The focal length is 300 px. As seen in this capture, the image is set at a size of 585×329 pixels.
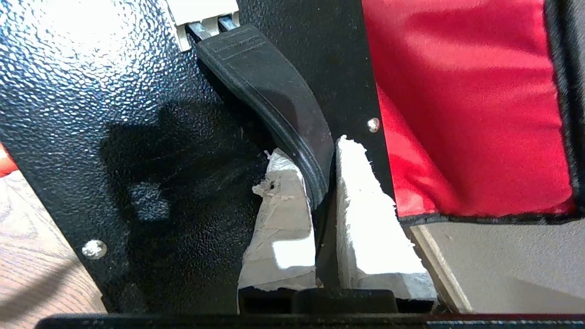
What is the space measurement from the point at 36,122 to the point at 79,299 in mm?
382

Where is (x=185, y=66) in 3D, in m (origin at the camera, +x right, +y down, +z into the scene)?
(-0.043, -0.039, 0.116)

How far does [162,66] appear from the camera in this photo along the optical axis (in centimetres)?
11.3

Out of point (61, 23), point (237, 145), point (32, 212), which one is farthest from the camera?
point (32, 212)

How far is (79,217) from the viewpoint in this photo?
0.113 meters

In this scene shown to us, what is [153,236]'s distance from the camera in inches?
4.96

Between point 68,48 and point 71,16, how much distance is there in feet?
0.035

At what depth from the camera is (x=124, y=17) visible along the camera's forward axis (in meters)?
0.105

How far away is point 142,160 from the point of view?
117 mm

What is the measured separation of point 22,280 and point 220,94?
413 mm

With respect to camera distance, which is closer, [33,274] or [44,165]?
[44,165]

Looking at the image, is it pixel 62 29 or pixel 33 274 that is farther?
pixel 33 274

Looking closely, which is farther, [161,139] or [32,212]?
[32,212]

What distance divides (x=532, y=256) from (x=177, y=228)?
1.083 ft

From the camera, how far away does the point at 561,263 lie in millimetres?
265

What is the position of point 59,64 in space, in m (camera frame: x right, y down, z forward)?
(-0.080, -0.035, 0.100)

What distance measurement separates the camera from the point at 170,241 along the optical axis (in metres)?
0.130

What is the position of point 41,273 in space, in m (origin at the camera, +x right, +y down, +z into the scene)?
(-0.312, 0.133, 0.362)

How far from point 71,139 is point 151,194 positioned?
34 mm

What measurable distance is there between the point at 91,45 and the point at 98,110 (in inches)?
0.88

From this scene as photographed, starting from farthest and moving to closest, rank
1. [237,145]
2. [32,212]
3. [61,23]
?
[32,212] → [237,145] → [61,23]

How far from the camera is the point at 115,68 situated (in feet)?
0.352

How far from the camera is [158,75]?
0.113 meters
